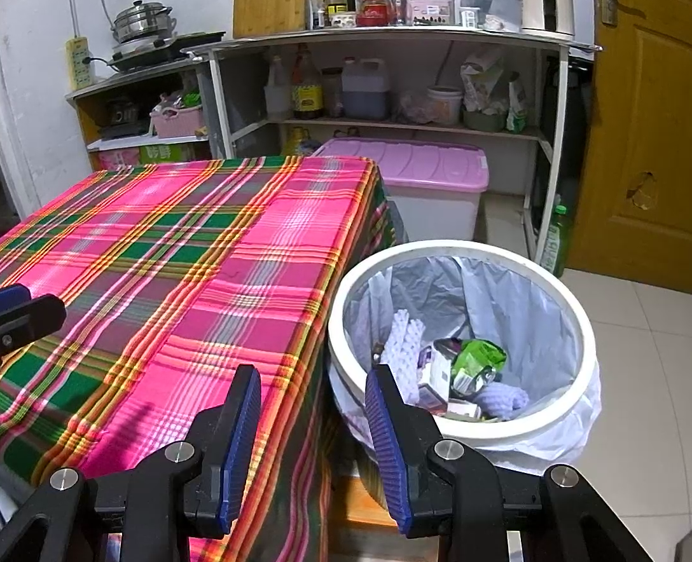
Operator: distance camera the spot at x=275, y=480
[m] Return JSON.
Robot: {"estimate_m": 0.208}
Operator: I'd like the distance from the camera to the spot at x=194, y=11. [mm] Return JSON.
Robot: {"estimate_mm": 1325}
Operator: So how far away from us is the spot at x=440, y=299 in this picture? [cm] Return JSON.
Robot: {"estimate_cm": 45.0}
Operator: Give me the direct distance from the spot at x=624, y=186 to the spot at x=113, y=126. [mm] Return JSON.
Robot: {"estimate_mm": 1893}
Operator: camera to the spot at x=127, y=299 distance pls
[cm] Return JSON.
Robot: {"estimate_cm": 32.4}
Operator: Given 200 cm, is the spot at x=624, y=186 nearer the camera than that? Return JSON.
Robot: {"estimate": true}
